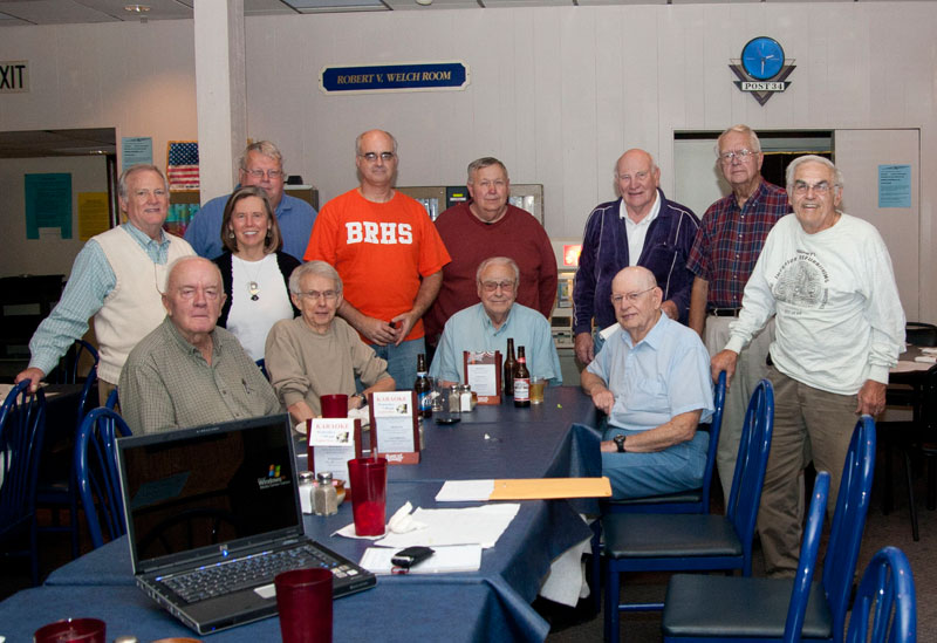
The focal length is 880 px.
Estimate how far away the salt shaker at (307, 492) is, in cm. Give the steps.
Opposite edges: (307, 470), (305, 514)
True size ≈ 10.1 cm
Size in pixels = √((307 - 305)² + (514 - 470)²) = 44 px
Distance = focal length · true size / size in pixels = 880 · 10.1 / 44 = 202.0 cm
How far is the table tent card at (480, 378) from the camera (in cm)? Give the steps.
Opposite edges: (483, 352), (483, 404)
True size ≈ 21.7 cm
Size in pixels = 404 - 352 = 52 px
Distance = focal length · true size / size in pixels = 880 · 21.7 / 52 = 367.2 cm
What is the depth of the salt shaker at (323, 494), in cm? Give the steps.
Opposite edges: (323, 473), (326, 516)
True size ≈ 9.9 cm
Size in pixels = √((326 - 323)² + (516 - 473)²) = 43 px
Distance = focal length · true size / size in pixels = 880 · 9.9 / 43 = 202.6 cm
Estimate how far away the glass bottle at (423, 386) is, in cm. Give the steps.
Opposite edges: (422, 353), (423, 418)
True size ≈ 25.5 cm
Size in pixels = √((423 - 422)² + (418 - 353)²) = 65 px
Distance = focal length · true size / size in pixels = 880 · 25.5 / 65 = 345.2 cm
